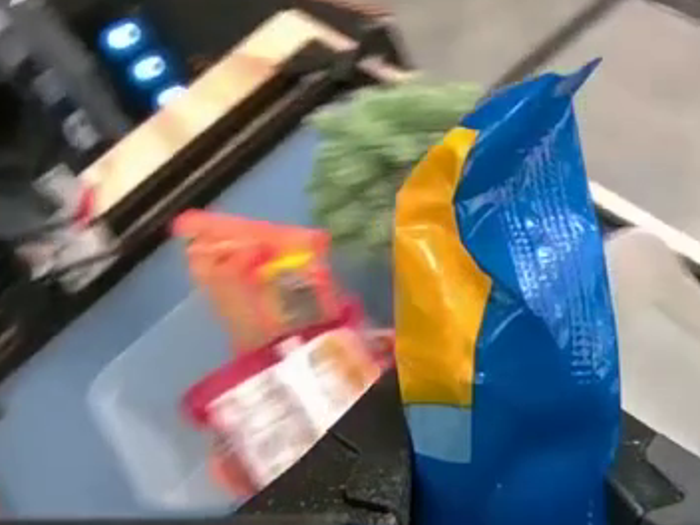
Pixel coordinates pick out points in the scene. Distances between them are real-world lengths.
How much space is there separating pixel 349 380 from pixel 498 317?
1.019 ft

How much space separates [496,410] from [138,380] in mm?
482

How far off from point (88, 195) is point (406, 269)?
683mm

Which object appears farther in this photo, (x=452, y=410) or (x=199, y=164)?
(x=199, y=164)

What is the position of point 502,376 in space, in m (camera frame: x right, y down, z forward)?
(0.016, 0.012, 0.067)

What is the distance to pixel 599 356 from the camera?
0.065 metres

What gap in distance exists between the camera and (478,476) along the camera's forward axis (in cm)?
6.7

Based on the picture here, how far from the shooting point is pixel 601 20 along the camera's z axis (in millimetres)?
1869

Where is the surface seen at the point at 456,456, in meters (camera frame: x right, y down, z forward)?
(0.011, 0.021, 0.068)

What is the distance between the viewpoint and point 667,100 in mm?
1615

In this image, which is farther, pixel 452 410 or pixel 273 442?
pixel 273 442

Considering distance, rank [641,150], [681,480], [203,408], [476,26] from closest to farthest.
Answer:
[681,480] → [203,408] → [641,150] → [476,26]

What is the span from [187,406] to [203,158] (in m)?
0.355

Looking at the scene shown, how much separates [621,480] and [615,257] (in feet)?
1.116

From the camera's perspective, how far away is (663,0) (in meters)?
1.825

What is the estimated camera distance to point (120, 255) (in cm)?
62.5

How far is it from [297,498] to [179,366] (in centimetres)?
48.5

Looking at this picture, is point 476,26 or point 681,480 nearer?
point 681,480

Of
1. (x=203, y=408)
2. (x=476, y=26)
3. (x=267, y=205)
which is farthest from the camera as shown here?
(x=476, y=26)

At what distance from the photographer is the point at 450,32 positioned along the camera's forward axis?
208.3cm

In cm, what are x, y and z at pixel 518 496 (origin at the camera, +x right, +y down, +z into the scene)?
(1.8, 2.5, 6.6)

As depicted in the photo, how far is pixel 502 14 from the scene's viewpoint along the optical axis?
2.045 metres

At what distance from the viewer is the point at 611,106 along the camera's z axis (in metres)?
1.676
